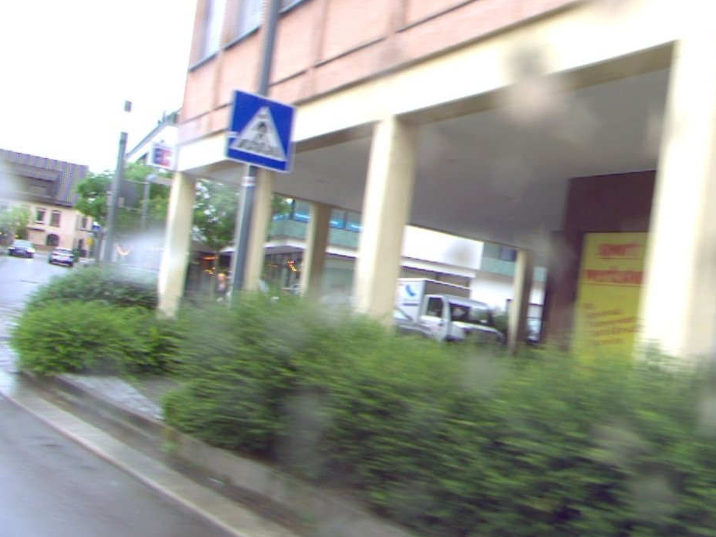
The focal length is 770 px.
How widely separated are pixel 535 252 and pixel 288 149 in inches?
488

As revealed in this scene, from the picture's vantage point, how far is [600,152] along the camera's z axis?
7727mm

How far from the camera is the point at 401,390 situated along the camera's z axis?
14.9ft

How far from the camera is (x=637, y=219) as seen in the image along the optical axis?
8.20 m

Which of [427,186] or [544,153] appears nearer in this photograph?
[544,153]

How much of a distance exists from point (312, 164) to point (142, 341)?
3499 mm

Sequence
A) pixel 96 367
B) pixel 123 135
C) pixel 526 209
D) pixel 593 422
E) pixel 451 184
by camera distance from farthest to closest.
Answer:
pixel 123 135 → pixel 526 209 → pixel 451 184 → pixel 96 367 → pixel 593 422

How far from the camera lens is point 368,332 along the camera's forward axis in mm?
5566

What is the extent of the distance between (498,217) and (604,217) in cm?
499

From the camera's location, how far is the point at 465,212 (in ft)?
45.2

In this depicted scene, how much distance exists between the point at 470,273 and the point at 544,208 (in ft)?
70.6

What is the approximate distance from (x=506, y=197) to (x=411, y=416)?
764 centimetres

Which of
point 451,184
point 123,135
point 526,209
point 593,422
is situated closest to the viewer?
point 593,422

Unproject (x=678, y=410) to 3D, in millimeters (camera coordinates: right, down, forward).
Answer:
(1472, 627, 3331)

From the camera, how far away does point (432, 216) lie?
15.1m

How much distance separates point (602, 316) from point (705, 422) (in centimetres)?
563

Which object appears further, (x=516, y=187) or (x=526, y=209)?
(x=526, y=209)

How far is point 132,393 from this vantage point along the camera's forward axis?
28.3 feet

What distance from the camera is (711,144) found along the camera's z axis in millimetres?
4294

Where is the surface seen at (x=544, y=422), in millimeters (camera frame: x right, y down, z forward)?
(899, 714, 3600)

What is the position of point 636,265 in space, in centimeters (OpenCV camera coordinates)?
(310, -5, 821)

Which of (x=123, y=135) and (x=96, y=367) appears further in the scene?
(x=123, y=135)

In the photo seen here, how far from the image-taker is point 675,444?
10.2 ft
